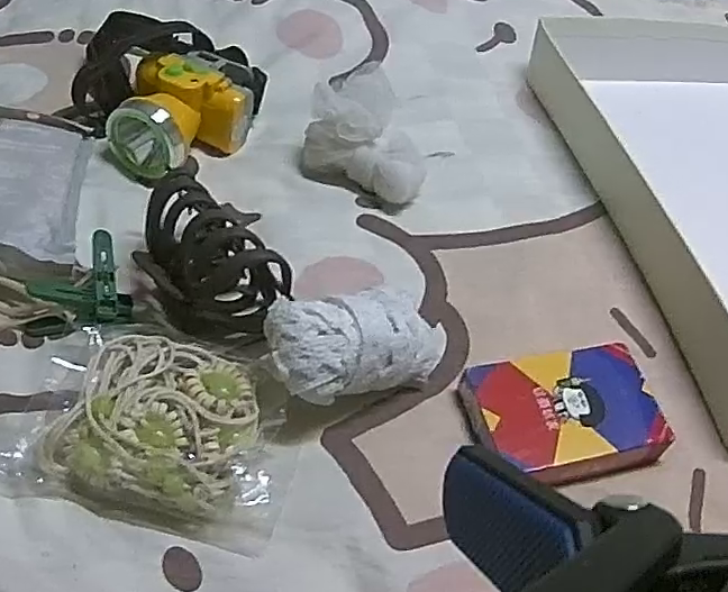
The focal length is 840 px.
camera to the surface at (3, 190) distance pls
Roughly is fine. Approximately 41 cm.
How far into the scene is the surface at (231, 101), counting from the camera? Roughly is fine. Approximately 48 cm.
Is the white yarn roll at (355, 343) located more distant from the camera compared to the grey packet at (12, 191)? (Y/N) N.
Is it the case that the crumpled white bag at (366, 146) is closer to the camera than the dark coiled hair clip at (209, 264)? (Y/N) N.
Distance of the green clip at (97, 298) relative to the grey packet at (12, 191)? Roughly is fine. Approximately 9 cm.
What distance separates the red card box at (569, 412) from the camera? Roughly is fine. Approximately 37 cm.
